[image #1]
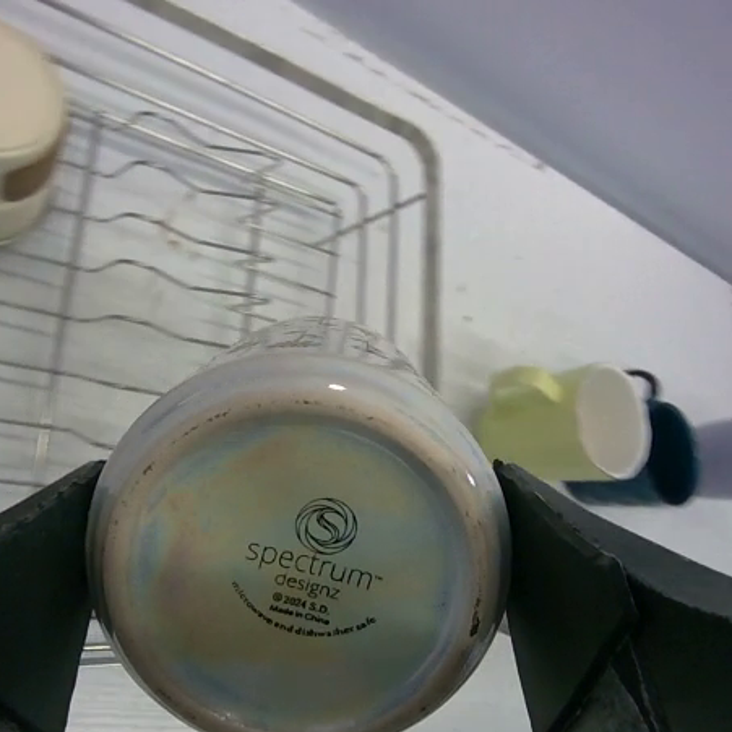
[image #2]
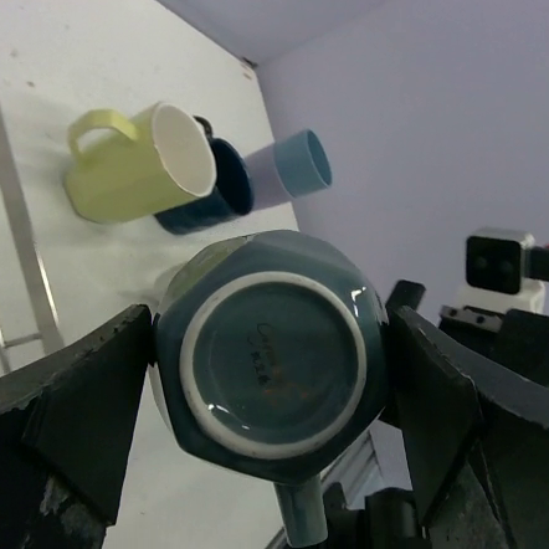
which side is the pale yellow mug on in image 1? right
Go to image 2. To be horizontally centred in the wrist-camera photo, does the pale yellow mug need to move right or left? right
